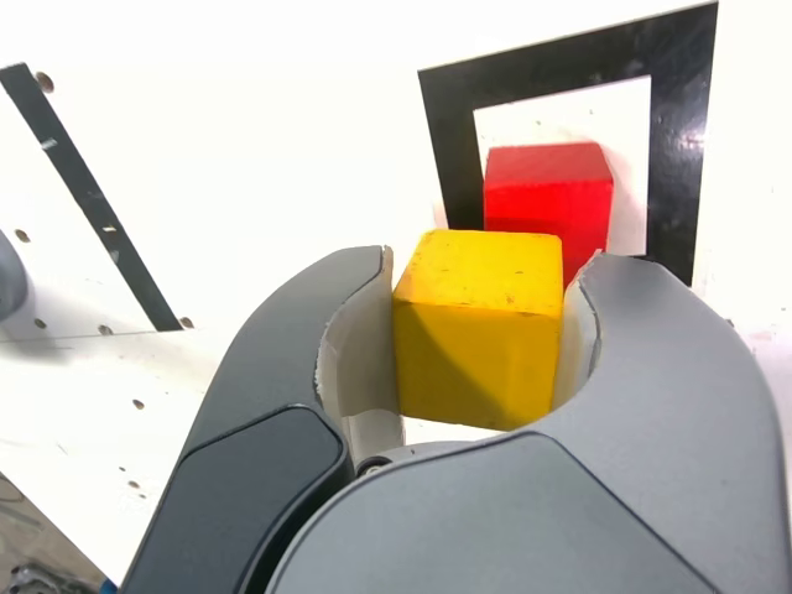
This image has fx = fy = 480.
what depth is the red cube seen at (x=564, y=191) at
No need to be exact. 15 cm
